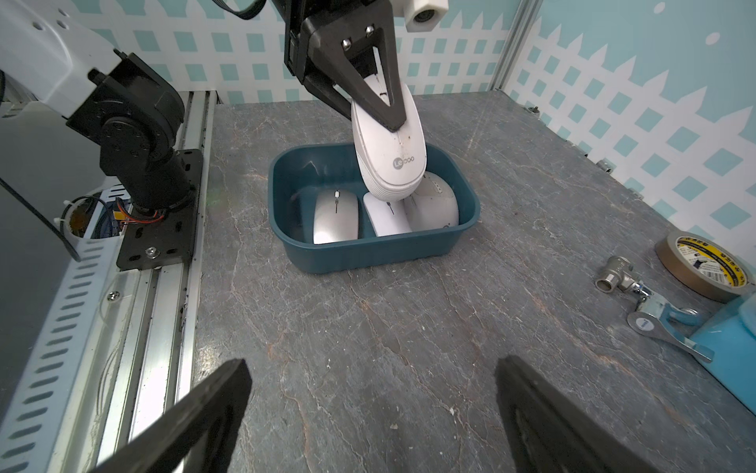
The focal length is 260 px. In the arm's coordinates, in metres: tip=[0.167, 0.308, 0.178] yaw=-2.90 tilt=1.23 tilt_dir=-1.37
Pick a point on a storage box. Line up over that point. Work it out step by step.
Storage box: at (308, 170)
Spot straight below the gripper: (350, 447)
Gap right in the picture ≈ -0.082 m
Gap up in the picture ≈ 0.290 m
Picture right, in the arm's axes = (cos(yaw), sin(yaw)) = (cos(-2.90), sin(-2.90)) = (-0.971, -0.239)
Picture up, in the arm's axes = (-sin(yaw), cos(yaw)) = (0.239, -0.971)
Move = gap right × picture right + gap up × picture up = -0.082 × (-0.971, -0.239) + 0.290 × (0.239, -0.971) = (0.149, -0.262) m
Target = tip + move = (0.167, 0.308) + (0.149, -0.262) = (0.316, 0.046) m
Distance to move = √(0.149² + (-0.262)²) = 0.301 m
Lined up already (within 0.02 m)? 0.301 ≥ 0.02, so no
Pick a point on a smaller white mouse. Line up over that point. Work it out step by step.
Smaller white mouse: at (387, 214)
Spot straight below the gripper: (350, 447)
Gap right in the picture ≈ 0.031 m
Gap up in the picture ≈ 0.227 m
Picture right, in the arm's axes = (cos(yaw), sin(yaw)) = (cos(-2.90), sin(-2.90)) = (-0.971, -0.239)
Picture up, in the arm's axes = (-sin(yaw), cos(yaw)) = (0.239, -0.971)
Move = gap right × picture right + gap up × picture up = 0.031 × (-0.971, -0.239) + 0.227 × (0.239, -0.971) = (0.024, -0.228) m
Target = tip + move = (0.167, 0.308) + (0.024, -0.228) = (0.191, 0.080) m
Distance to move = √(0.024² + (-0.228)²) = 0.229 m
Lined up already (within 0.02 m)? 0.229 ≥ 0.02, so no
